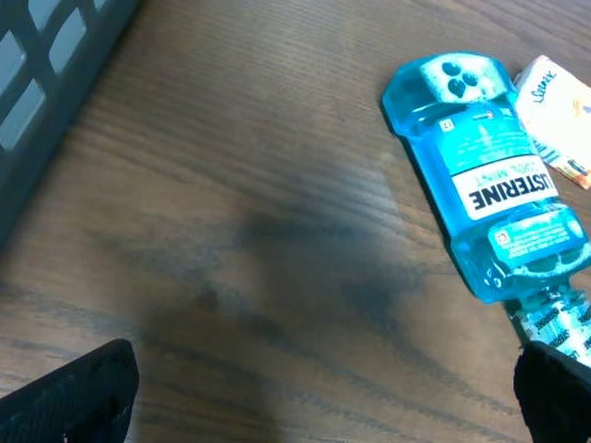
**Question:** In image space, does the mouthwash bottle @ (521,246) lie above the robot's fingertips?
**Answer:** yes

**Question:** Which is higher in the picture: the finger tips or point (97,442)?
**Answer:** the finger tips

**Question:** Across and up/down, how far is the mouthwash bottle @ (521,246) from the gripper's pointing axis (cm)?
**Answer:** 9.4 centimetres right, 2.0 centimetres down

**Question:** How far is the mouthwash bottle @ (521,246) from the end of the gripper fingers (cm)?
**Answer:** 13.3 centimetres

